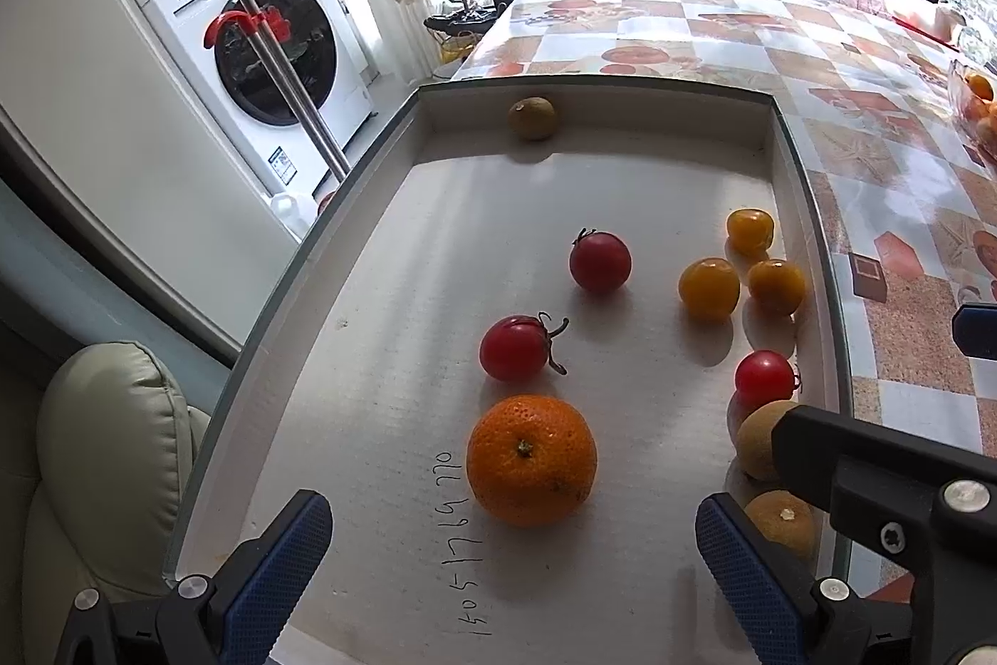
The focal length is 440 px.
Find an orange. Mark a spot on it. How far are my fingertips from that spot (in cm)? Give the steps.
Where the fingertips would meet: at (511, 483), depth ≈ 13.1 cm
Orange: at (533, 454), depth ≈ 11.3 cm
Ahead = object depth − fingertip depth = 11.3 − 13.1 = -1.8 cm
Right of the fingertips ≈ 0.6 cm
Down from the fingertips ≈ -1.3 cm
Total distance = √(ahead² + right² + down²) = √((-1.8)² + 0.6² + (-1.3)²) = 2.3 cm
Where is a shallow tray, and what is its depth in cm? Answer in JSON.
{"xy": [580, 657], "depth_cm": 11.1}
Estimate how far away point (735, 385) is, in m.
0.141
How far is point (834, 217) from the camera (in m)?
0.168
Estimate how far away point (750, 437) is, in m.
0.116
